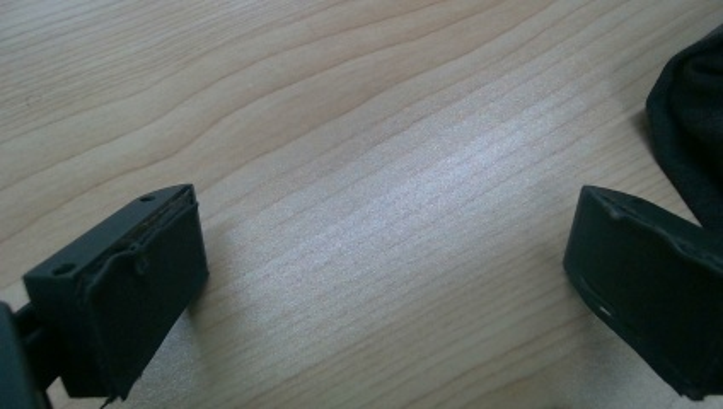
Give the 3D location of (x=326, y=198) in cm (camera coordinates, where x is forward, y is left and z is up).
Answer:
(10.4, 1.0, 0.2)

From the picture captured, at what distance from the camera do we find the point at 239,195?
0.10m

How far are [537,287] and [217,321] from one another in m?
0.08

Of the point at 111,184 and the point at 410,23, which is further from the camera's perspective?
the point at 410,23

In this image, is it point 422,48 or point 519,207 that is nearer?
point 519,207

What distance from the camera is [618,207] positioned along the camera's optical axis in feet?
0.24

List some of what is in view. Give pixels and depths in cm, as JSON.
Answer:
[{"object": "bare table", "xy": [341, 128], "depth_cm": 11.3}]

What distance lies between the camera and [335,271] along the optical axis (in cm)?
9.6

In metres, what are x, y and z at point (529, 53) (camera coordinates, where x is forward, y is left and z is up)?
(0.126, -0.057, 0.052)

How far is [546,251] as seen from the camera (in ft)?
0.33

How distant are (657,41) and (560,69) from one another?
3.9 cm

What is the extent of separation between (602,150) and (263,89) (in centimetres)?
10.7

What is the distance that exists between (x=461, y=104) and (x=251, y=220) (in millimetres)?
73

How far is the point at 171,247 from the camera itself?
2.82 inches

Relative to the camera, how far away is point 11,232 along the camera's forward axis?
98 millimetres

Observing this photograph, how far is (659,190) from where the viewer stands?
10.7 cm

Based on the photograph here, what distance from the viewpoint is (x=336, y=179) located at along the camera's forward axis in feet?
0.35

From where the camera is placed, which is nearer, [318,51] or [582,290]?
[582,290]
